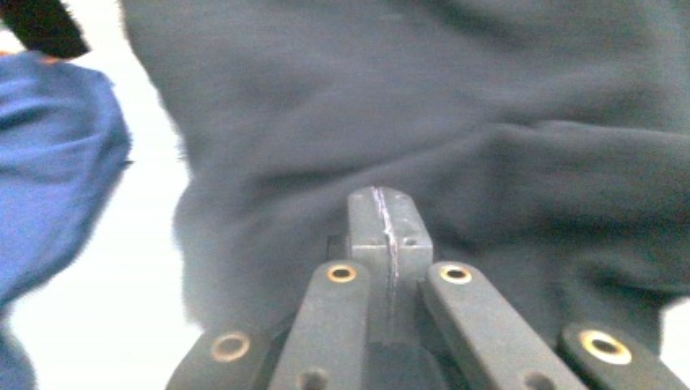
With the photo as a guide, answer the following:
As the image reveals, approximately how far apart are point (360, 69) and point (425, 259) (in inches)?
4.92

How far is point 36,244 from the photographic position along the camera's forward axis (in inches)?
6.51

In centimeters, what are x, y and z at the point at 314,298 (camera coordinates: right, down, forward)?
(-0.5, 1.9, 6.5)

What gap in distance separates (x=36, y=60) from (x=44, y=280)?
16.8 cm

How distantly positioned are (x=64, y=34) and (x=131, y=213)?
12.20 inches

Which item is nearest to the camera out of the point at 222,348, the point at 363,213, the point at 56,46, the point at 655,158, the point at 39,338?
the point at 222,348

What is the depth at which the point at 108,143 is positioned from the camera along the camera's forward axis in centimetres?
20.5

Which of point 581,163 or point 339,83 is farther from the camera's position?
point 339,83

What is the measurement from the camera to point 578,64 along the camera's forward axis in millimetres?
165

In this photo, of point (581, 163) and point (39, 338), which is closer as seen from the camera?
point (581, 163)

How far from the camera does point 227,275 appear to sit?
14.4 centimetres

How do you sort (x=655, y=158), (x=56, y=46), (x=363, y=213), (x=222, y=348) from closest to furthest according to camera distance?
(x=222, y=348)
(x=363, y=213)
(x=655, y=158)
(x=56, y=46)

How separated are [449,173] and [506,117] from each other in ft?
0.137

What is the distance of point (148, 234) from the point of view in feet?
0.632

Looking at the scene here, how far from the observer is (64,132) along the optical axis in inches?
7.72

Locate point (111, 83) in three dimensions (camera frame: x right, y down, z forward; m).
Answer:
(-0.175, -0.084, 0.264)

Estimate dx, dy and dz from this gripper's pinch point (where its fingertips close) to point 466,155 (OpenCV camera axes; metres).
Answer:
(0.042, -0.025, 0.034)

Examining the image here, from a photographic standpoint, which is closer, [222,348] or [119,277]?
[222,348]

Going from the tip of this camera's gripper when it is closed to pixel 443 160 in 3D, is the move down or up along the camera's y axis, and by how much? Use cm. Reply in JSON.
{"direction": "up", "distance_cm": 2.3}

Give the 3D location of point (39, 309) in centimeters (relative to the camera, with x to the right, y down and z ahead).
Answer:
(-14.0, 5.3, 16.1)

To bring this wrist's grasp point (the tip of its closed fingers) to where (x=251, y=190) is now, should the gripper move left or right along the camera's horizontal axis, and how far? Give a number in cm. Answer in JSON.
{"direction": "left", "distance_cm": 4.9}

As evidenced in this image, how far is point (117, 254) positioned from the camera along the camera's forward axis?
0.183 metres

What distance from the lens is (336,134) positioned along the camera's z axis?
160 mm

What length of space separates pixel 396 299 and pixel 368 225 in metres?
0.019

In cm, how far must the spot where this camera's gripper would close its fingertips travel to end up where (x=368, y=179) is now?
4.0

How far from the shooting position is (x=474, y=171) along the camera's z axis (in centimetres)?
14.6
